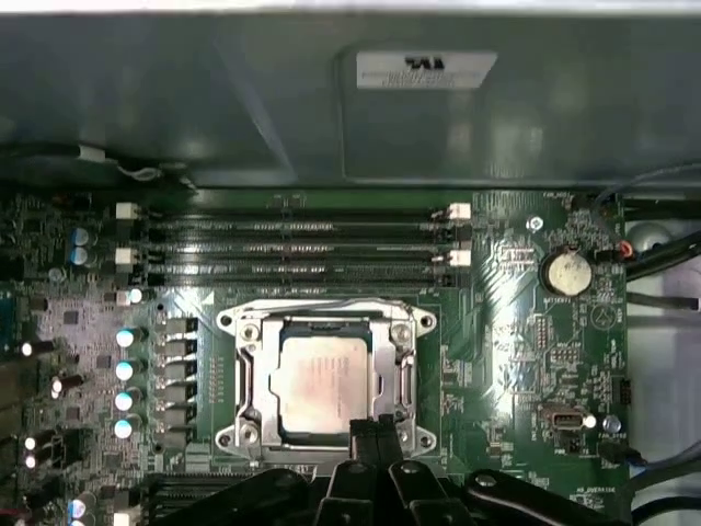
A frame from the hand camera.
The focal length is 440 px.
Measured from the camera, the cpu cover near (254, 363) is 8 inches away.
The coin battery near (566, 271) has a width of 1 inch.
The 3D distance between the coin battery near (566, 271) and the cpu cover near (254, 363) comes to 6 inches.
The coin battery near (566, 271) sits 8 inches from the camera.
